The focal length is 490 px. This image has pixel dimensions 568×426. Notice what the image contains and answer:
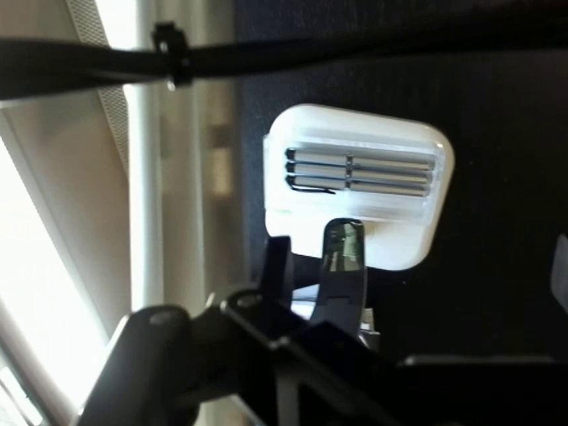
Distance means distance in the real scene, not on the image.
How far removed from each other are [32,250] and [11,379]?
0.215 m

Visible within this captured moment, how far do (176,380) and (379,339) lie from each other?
0.540 meters

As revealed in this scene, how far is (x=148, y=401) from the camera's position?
0.285 ft

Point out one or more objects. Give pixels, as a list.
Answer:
- cable (307, 53)

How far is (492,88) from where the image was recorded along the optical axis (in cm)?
40.7

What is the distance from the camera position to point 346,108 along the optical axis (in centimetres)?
44.9

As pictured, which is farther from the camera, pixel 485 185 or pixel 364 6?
pixel 485 185

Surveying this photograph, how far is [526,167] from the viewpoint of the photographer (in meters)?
0.439

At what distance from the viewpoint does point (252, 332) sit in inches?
4.17

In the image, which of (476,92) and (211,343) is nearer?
(211,343)

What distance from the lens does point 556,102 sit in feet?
1.314

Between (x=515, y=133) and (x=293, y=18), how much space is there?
0.223 m

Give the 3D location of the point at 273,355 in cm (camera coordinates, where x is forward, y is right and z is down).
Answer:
(9.8, -0.2, 2.9)

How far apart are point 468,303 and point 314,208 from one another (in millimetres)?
219

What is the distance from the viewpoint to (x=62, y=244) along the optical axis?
1.847ft

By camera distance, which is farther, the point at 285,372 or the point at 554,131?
the point at 554,131

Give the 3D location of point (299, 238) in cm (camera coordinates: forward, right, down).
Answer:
(52.1, 1.8, 2.8)

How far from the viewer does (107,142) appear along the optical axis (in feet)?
1.826
